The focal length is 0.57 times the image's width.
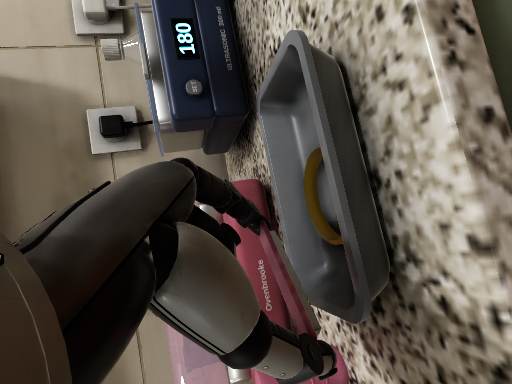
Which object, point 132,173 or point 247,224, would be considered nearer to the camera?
point 132,173

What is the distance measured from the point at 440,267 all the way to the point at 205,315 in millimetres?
105

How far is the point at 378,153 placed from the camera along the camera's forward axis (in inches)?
6.06

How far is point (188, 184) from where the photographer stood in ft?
0.333

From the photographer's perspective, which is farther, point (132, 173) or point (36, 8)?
point (36, 8)

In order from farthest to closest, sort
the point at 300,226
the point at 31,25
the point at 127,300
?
1. the point at 31,25
2. the point at 300,226
3. the point at 127,300

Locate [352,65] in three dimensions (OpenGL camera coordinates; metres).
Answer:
(0.053, 0.069, -0.163)

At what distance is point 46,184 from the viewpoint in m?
0.505

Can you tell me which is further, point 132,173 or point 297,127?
point 297,127

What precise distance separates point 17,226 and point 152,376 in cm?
33.2

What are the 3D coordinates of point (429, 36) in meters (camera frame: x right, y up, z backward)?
(0.068, 0.061, -0.117)

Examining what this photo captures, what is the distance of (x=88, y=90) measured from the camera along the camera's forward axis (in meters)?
0.544

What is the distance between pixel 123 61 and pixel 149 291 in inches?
24.18

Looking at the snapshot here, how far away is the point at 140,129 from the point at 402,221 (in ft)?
1.699

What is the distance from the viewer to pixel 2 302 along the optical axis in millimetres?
37

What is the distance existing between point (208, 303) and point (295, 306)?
0.067 m

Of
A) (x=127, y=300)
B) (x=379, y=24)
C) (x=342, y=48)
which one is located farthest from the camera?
(x=342, y=48)

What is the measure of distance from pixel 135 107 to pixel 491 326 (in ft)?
1.896

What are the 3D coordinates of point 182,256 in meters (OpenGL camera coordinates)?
(-0.018, -0.016, -0.074)

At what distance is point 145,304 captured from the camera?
0.065m

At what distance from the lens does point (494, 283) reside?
0.107 metres

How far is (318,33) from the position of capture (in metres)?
0.190

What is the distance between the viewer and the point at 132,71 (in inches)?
22.39
